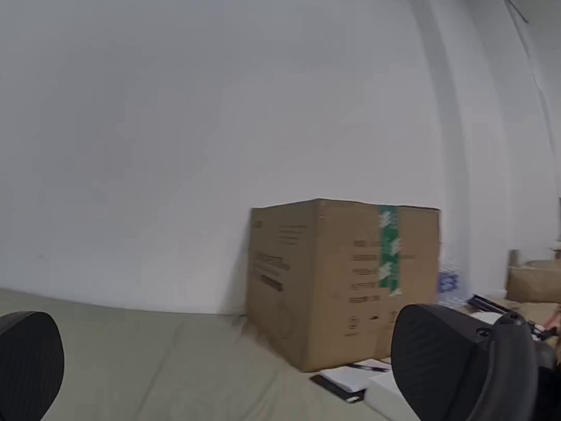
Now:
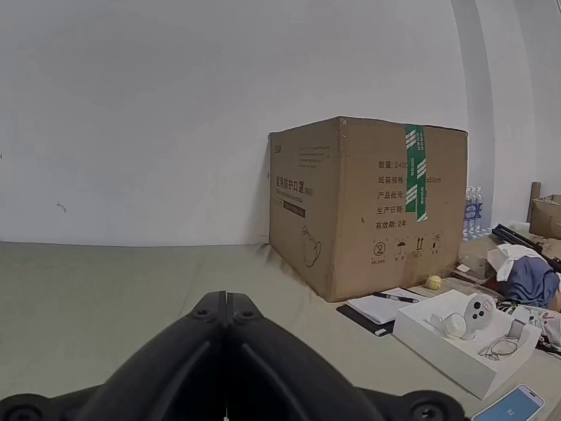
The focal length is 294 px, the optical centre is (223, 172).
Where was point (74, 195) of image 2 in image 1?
[57, 249]
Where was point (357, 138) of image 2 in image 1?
[335, 220]
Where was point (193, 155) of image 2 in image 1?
[176, 224]
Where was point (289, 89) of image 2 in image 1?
[273, 168]
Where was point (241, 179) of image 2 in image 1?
[221, 251]
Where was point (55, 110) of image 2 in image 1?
[48, 163]
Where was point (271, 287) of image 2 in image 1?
[246, 357]
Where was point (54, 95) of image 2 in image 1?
[49, 148]
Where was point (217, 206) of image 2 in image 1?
[196, 275]
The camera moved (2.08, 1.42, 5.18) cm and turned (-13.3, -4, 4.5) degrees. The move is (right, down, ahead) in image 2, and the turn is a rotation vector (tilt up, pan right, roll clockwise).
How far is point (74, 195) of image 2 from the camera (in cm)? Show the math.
Match in image 1: (57, 249)
Lens distortion: too large to triangulate
Estimated depth ≈ 117.1 cm
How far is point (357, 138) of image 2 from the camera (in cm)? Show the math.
Match in image 1: (335, 220)
Lens distortion: too large to triangulate
Estimated depth ≈ 70.0 cm
